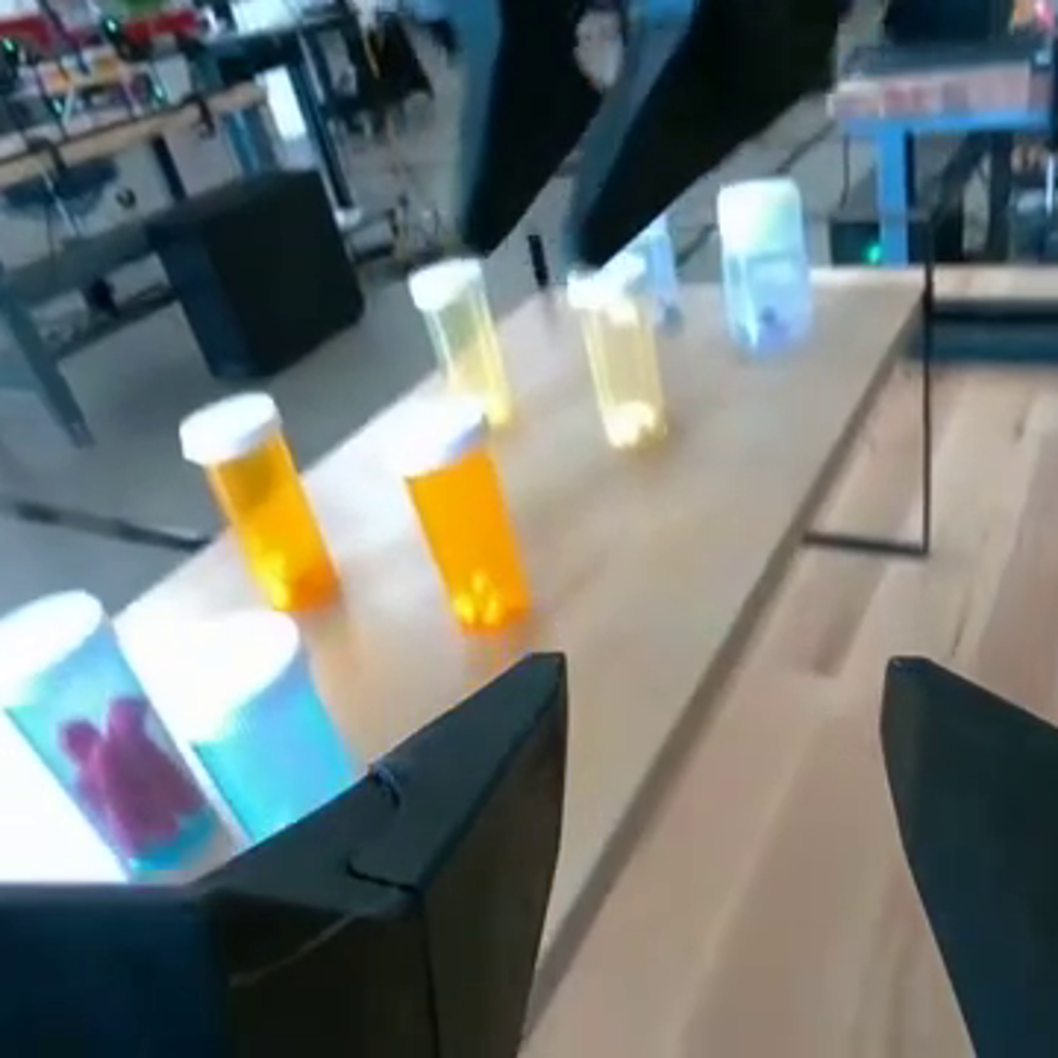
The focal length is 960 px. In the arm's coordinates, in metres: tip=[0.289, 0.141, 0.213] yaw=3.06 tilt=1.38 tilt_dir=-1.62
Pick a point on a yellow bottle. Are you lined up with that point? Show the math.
Yellow bottle: pixel (233, 442)
Going straight down, the gripper lands: below the picture
Error right in the picture ≈ -0.134 m
Error up in the picture ≈ 0.157 m
Picture right, in the arm's axes = (cos(yaw), sin(yaw)) = (cos(3.06), sin(3.06)) = (-0.997, 0.082)
Picture up, in the arm's axes = (-sin(yaw), cos(yaw)) = (-0.082, -0.997)
Move = error right × picture right + error up × picture up = -0.134 × (-0.997, 0.082) + 0.157 × (-0.082, -0.997) = (0.121, -0.168) m
New position = tip + move = (0.289, 0.141) + (0.121, -0.168) = (0.410, -0.027) m
Length of the move = √(0.121² + (-0.168)²) = 0.207 m
Lined up (within 0.02 m)? 0.207 ≥ 0.02, so no
